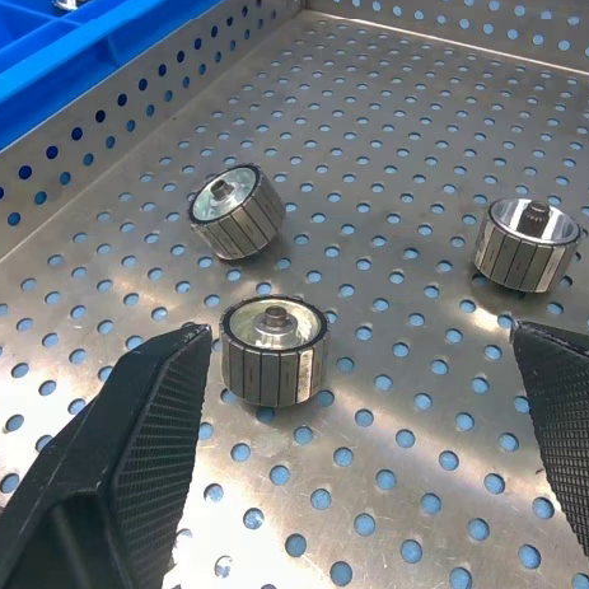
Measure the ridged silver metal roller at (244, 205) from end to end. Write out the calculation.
Physical span ~ 3.8 cm
Edge pixels: (206, 240), (270, 183)
Span in the image = sqrt((270 - 206)**2 + (240 - 183)**2) = 86 px
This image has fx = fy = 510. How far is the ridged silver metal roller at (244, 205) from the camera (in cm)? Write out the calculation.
Distance = focal length * physical span / span in the image = 510 * 3.8 / 86 = 22.5 cm
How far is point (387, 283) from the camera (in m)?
0.231
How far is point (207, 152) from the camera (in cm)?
29.2
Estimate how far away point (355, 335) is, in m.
0.215
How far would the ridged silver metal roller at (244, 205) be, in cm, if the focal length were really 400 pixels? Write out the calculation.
Distance = focal length * physical span / span in the image = 400 * 3.8 / 86 = 17.7 cm
